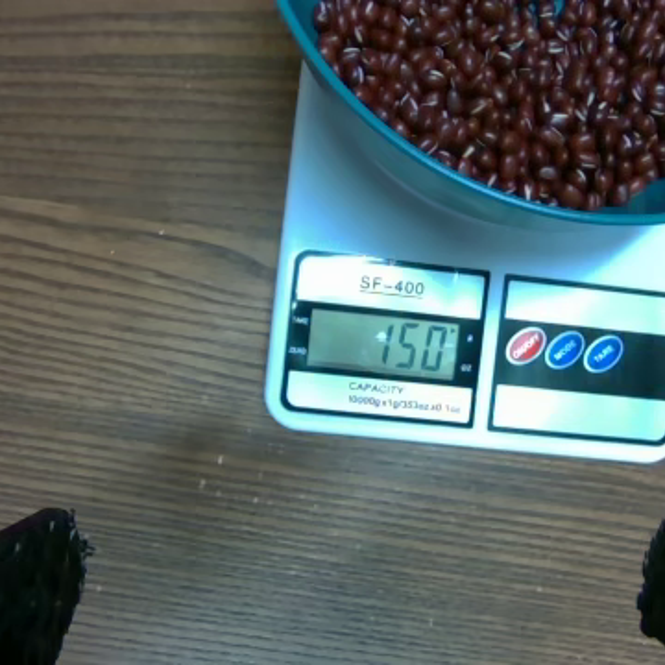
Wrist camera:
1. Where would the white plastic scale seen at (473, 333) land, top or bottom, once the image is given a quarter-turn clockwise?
bottom
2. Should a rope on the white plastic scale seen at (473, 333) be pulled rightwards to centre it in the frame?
no
